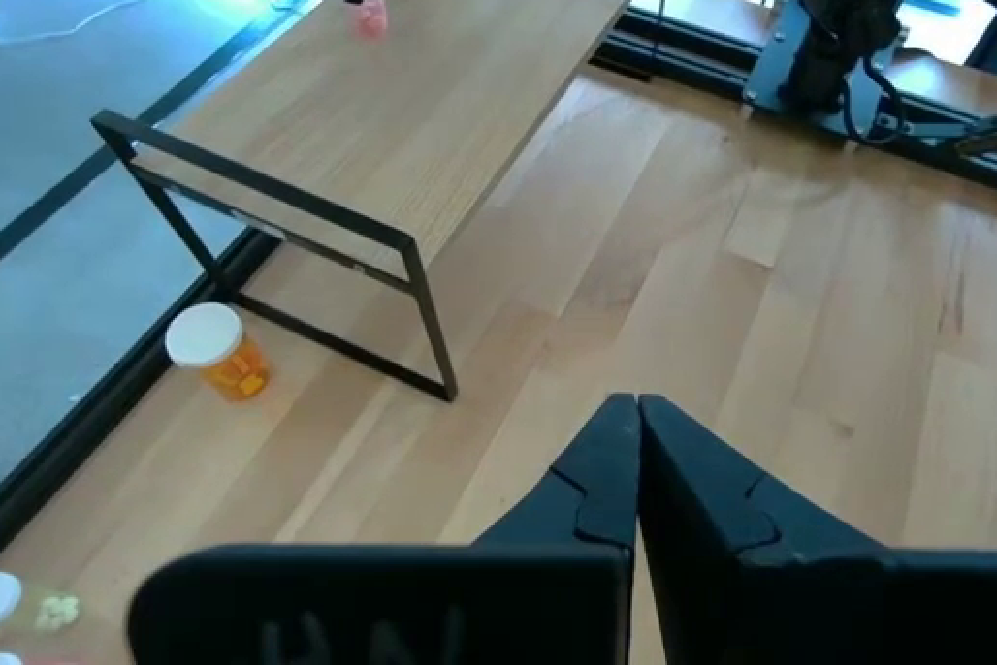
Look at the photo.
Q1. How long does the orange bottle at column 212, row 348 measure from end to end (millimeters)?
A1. 73 mm

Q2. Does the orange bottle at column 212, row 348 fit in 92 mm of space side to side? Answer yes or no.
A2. yes

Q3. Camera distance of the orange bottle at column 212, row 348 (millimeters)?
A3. 402 mm

